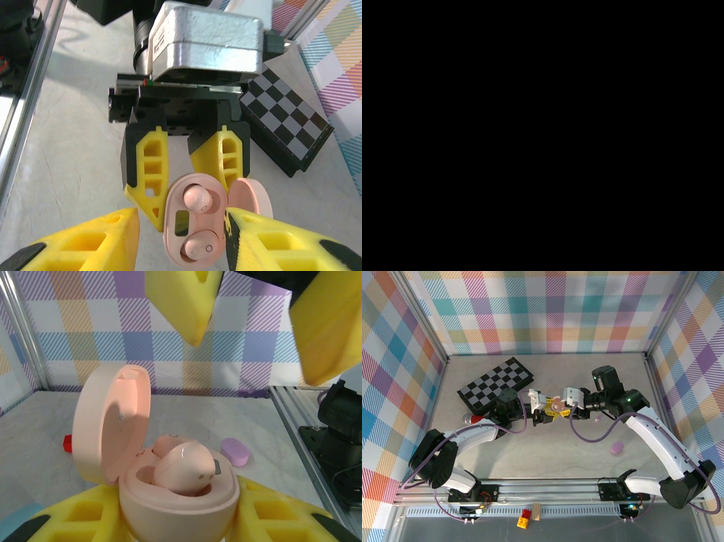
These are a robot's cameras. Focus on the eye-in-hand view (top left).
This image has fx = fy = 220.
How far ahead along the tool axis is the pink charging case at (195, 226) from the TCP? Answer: 2.7 centimeters
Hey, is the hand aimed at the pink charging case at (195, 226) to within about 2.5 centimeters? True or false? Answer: false
